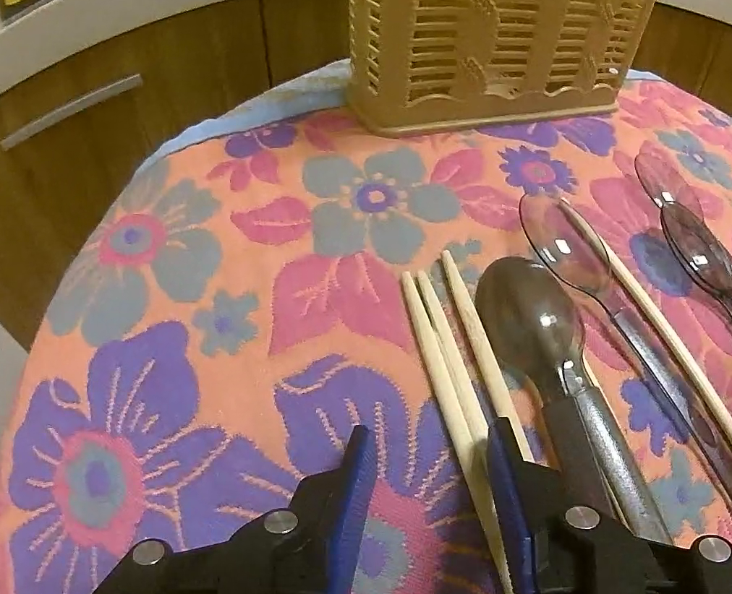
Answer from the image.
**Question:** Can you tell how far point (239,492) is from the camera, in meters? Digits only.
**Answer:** 0.122

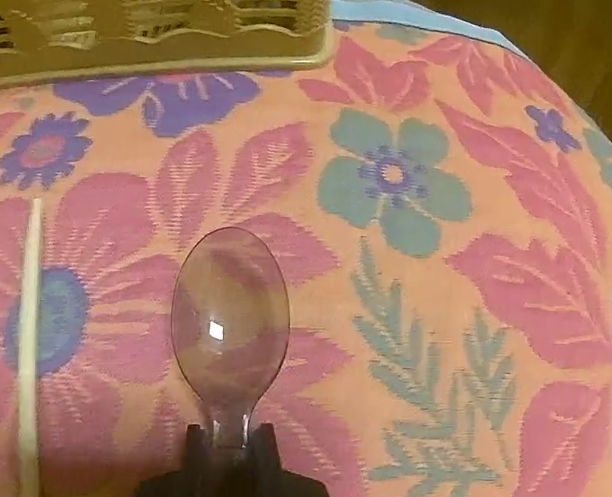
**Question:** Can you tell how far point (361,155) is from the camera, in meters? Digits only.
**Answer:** 0.178

